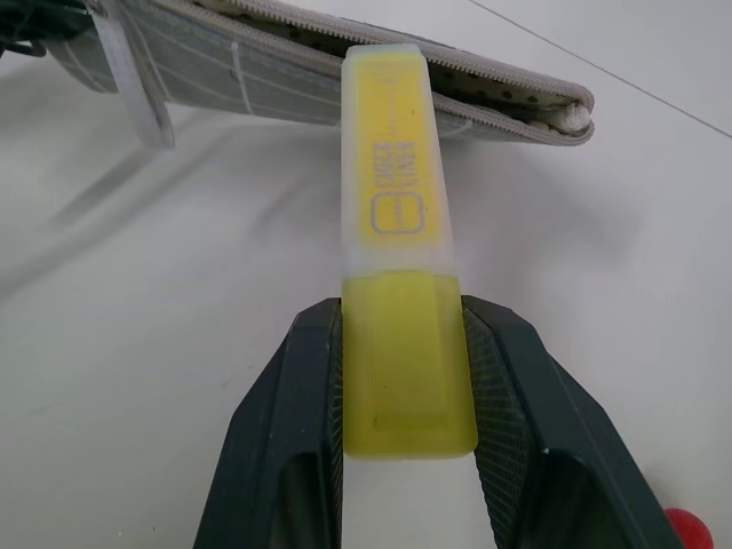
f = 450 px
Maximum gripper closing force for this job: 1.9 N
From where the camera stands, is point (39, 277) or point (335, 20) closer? point (335, 20)
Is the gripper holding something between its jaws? Yes, there is an object held between the two jaws.
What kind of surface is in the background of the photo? A plain white surface
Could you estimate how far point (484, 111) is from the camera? 0.154 metres
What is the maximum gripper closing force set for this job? 1.9 N
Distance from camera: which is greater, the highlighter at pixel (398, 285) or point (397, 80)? point (397, 80)
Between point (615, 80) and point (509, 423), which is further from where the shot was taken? point (615, 80)
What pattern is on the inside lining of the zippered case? Dark polka dots
